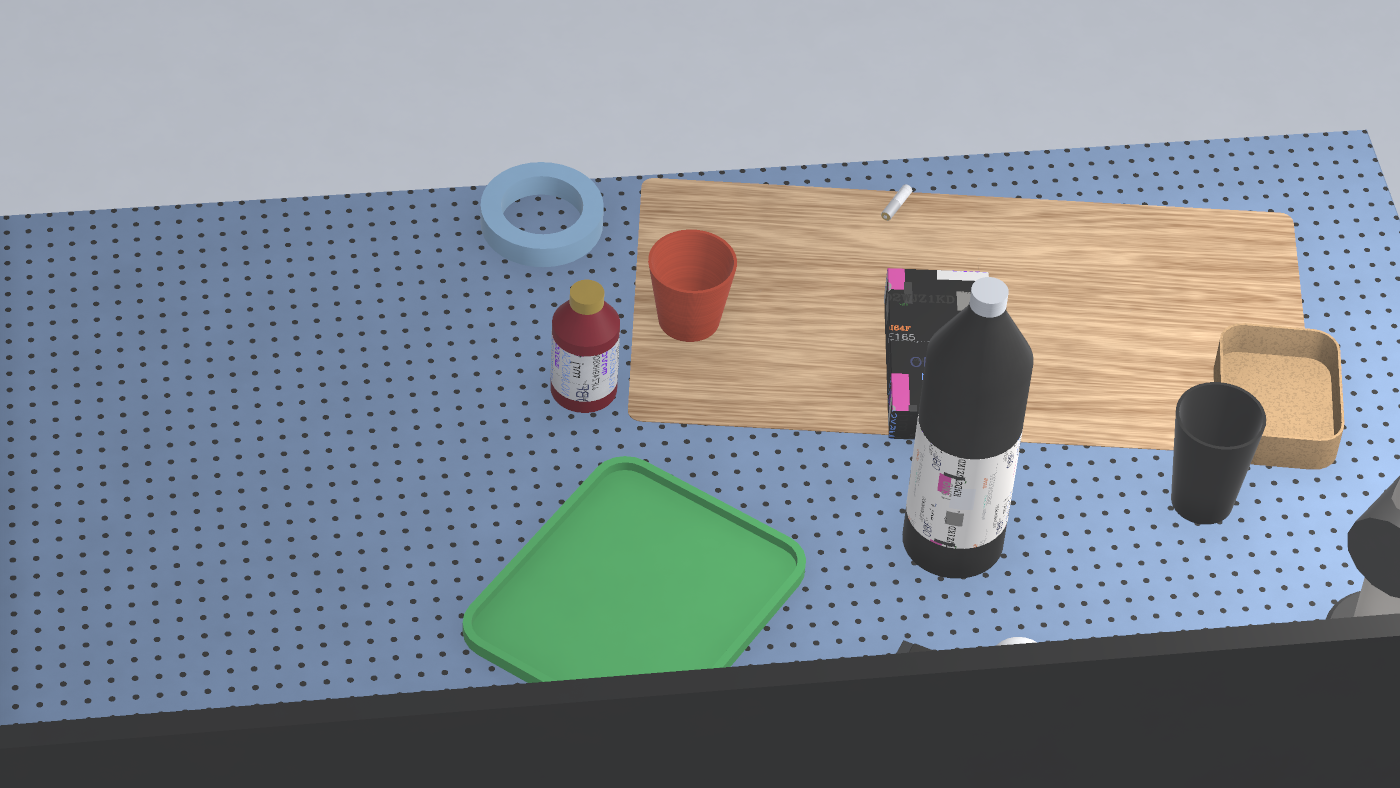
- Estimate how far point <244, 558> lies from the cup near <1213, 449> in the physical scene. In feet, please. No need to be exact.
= 3
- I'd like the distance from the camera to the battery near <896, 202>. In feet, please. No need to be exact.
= 11
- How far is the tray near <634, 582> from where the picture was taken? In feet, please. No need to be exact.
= 10
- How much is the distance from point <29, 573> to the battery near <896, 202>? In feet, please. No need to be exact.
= 3
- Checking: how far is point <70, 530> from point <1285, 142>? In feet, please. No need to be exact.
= 4
